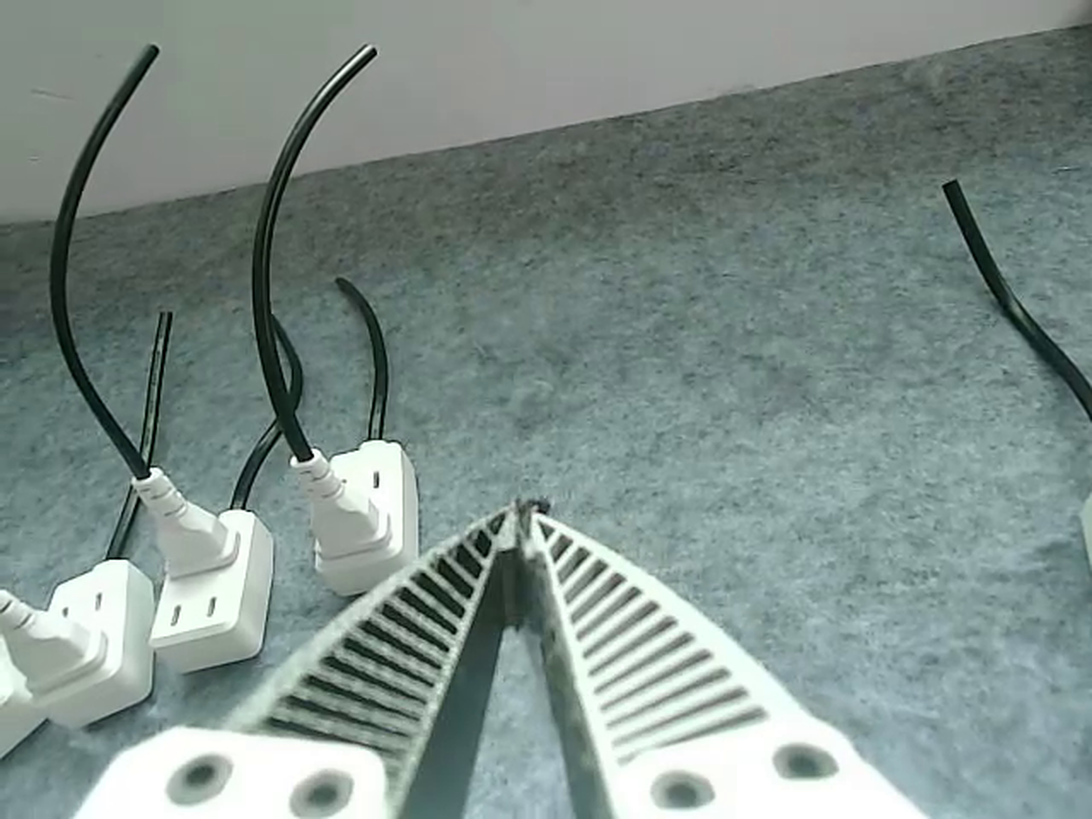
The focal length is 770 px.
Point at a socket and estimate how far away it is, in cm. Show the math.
Location: (210, 615)
Endpoints: (164, 585), (267, 599)
Size in pixels = sqrt((267 - 164)^2 + (599 - 585)^2) = 104 px
Actual size ≈ 3.3 cm
Distance from the camera = focal length * actual size / size in pixels = 770 * 3.3 / 104 = 24.4 cm
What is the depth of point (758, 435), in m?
0.26
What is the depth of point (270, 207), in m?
0.20
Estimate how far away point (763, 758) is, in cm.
7.6
